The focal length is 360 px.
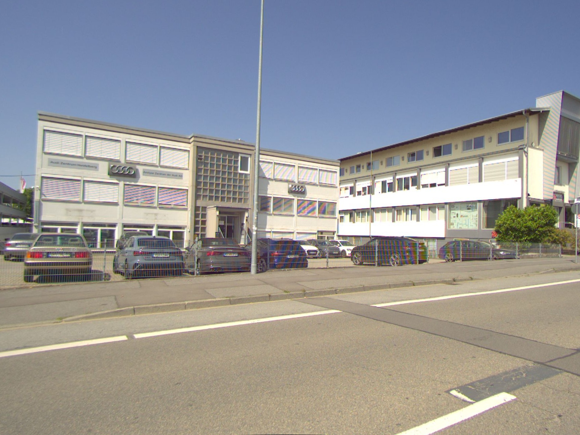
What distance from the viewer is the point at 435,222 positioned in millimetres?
36178

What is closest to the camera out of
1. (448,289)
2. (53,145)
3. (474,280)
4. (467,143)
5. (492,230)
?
(448,289)

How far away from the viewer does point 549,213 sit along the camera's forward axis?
26.7 metres

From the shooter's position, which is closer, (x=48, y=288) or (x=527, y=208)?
(x=48, y=288)

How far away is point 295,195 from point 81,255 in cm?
2445

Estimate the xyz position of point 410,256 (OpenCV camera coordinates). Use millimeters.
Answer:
(5327, 1647, 15754)

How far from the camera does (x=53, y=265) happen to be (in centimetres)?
892

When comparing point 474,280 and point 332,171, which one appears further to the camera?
point 332,171

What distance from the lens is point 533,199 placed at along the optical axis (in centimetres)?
3077

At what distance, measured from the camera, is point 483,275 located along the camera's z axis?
13398 millimetres

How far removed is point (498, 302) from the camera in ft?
25.4

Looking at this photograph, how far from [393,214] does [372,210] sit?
138 inches

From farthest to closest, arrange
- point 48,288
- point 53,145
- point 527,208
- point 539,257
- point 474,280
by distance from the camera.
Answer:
point 527,208 > point 53,145 > point 539,257 > point 474,280 > point 48,288

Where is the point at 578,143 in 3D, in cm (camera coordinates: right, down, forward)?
(2651, -656, 3304)

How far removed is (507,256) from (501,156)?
15.4 meters

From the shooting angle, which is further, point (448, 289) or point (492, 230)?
point (492, 230)

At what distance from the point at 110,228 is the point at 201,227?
653cm

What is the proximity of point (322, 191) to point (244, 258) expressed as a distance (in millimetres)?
24114

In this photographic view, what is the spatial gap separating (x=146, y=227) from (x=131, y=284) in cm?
1938

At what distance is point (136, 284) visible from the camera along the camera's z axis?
902 cm

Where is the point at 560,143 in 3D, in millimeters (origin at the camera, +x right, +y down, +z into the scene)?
(23727, -6262, 31456)

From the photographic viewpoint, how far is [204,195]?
28829 millimetres

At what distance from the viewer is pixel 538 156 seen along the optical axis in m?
31.3
